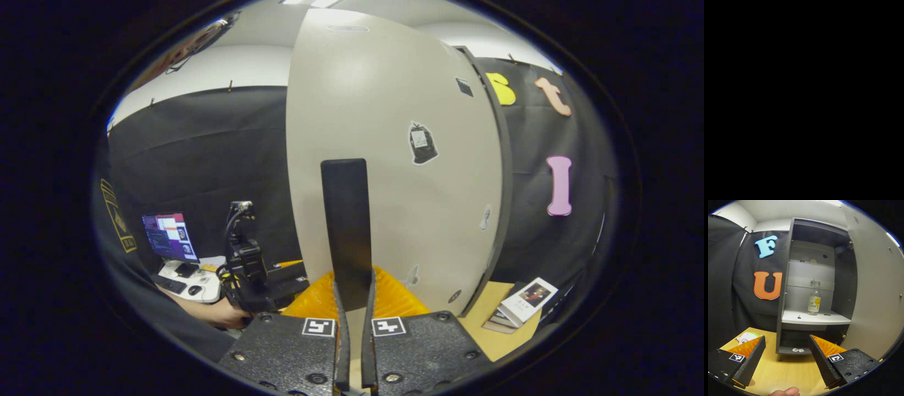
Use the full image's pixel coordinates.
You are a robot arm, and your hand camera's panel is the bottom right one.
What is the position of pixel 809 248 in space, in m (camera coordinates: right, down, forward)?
(0.046, -0.434, 0.583)

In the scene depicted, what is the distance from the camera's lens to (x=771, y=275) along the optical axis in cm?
77.6

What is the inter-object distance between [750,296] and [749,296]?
0.02 m

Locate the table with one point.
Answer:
(790, 371)

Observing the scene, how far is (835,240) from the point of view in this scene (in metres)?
0.47

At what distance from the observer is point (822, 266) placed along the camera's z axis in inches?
24.08

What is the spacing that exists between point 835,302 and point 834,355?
0.55 metres

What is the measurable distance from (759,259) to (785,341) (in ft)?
2.96

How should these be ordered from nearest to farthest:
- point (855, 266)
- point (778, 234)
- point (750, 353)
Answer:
point (750, 353)
point (855, 266)
point (778, 234)

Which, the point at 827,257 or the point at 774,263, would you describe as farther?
the point at 774,263

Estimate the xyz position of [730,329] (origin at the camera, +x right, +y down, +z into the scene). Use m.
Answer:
(-0.829, 0.417, 0.636)

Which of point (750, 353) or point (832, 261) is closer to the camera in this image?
point (750, 353)

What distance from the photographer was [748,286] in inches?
29.21

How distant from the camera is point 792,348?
377 millimetres

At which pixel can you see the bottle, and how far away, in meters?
[814, 298], 0.438 meters

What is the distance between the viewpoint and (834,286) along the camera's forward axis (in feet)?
2.05

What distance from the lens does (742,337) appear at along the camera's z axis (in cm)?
40.3

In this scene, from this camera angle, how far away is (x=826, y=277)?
62.2 cm

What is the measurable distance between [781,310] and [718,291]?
0.76 m
